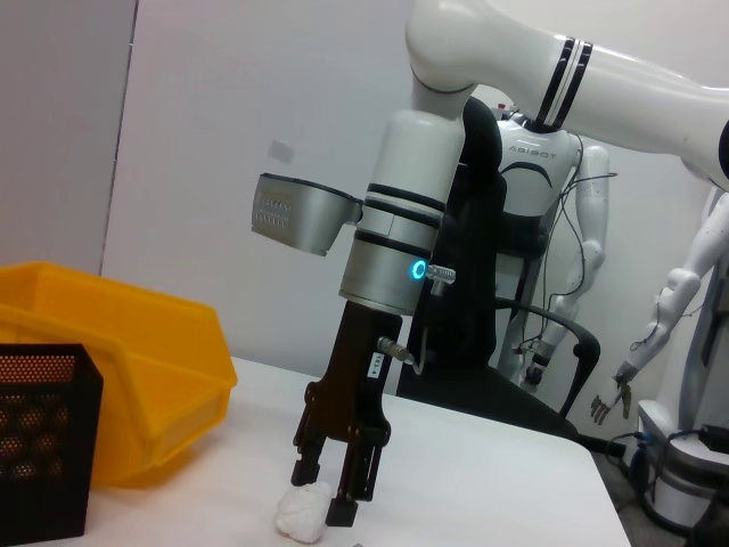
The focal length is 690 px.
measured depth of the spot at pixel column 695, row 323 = 2.603 m
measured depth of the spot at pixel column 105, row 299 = 0.634 m
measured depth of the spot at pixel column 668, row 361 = 2.764 m
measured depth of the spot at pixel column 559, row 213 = 2.501 m
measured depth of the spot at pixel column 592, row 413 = 2.615 m
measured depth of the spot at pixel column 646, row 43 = 2.483 m
